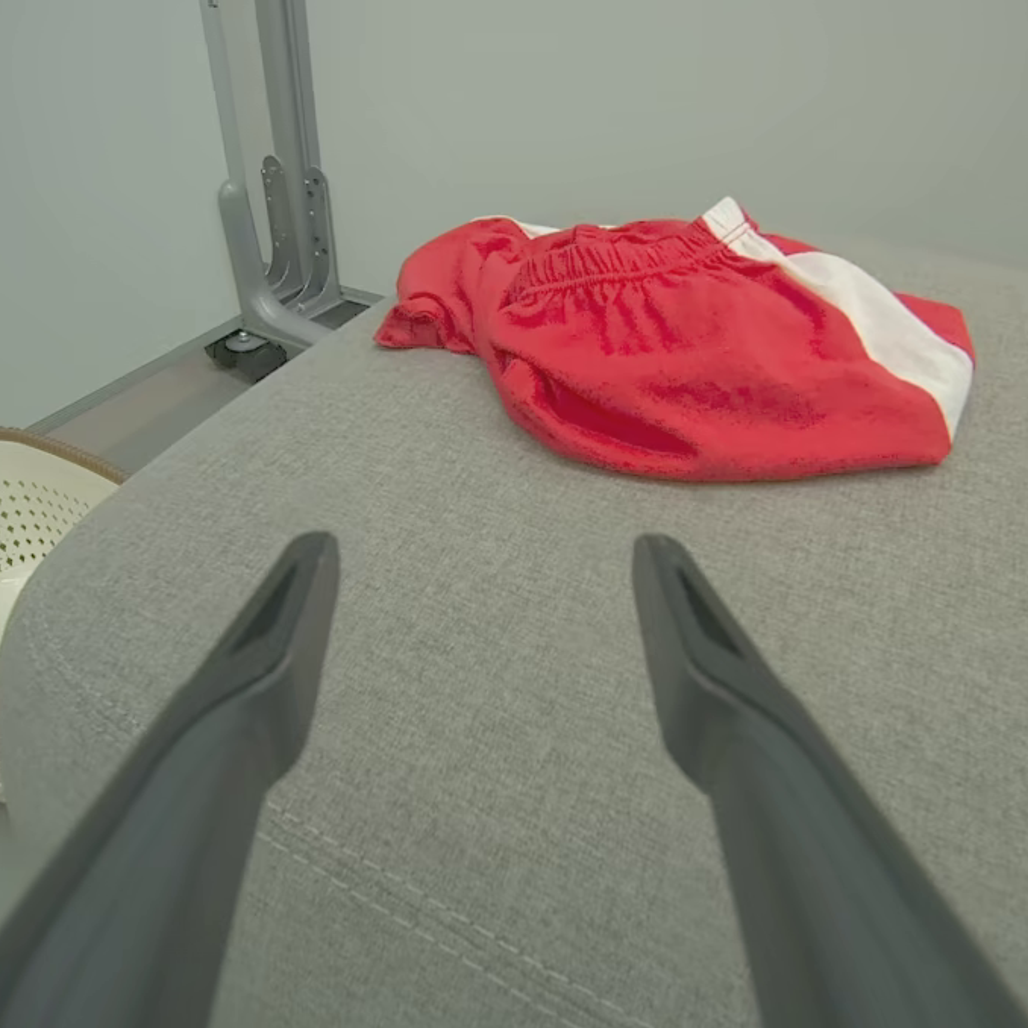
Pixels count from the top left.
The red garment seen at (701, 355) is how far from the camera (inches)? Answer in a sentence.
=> From the viewpoint of this photo, the red garment seen at (701, 355) is 10.1 inches away.
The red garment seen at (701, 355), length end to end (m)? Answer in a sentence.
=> A ruler laid along the red garment seen at (701, 355) would read about 0.190 meters.
